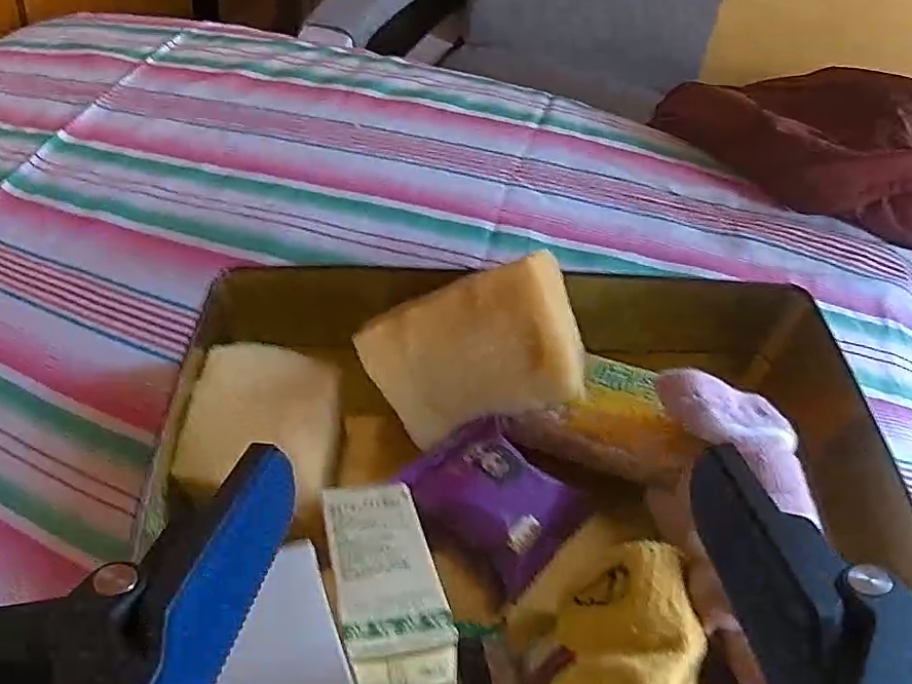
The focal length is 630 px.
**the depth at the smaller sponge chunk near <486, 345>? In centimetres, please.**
It's 21.9 cm away.

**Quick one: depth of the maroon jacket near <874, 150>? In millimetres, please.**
It's 361 mm away.

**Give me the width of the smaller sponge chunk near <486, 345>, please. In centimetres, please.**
Maybe 5.0 cm.

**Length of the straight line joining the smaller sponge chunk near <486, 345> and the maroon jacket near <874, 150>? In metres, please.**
I get 0.314 m.

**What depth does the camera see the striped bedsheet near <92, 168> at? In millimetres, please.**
Looks like 347 mm.

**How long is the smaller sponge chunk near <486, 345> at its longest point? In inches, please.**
It measures roughly 2.9 in.

